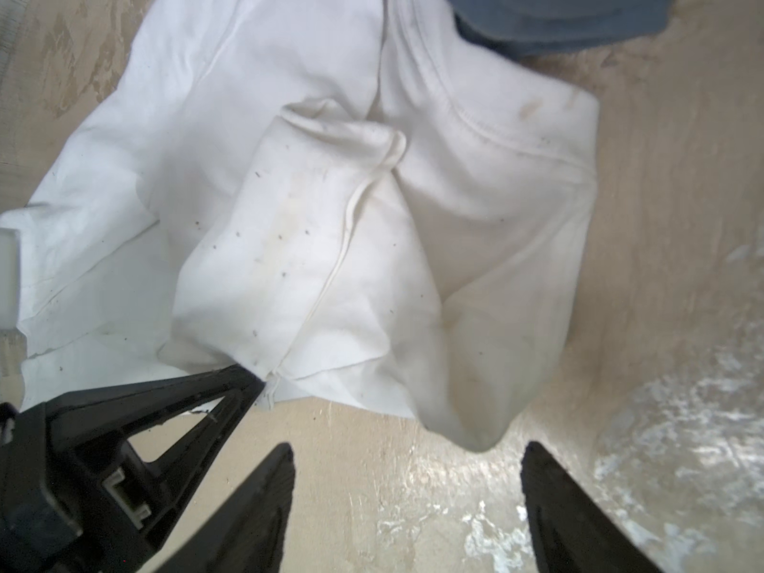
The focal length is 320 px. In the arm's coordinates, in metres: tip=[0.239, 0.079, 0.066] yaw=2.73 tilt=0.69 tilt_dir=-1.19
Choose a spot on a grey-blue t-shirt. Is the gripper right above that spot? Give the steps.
Grey-blue t-shirt: at (549, 19)
Where the gripper would land: (465, 407)
Error right in the picture ≈ 0.035 m
Error up in the picture ≈ 0.137 m
Picture right, in the arm's axes = (cos(yaw), sin(yaw)) = (cos(2.73), sin(2.73)) = (-0.916, 0.400)
Picture up, in the arm's axes = (-sin(yaw), cos(yaw)) = (-0.400, -0.916)
Move = error right * picture right + error up * picture up = 0.035 * (-0.916, 0.400) + 0.137 * (-0.400, -0.916) = (-0.087, -0.111) m
Goal = tip + move = (0.239, 0.079) + (-0.087, -0.111) = (0.152, -0.032) m
Length of the move = sqrt((-0.087)^2 + (-0.111)^2) = 0.141 m
Lined up (within 0.02 m)? 0.141 >= 0.02, so no
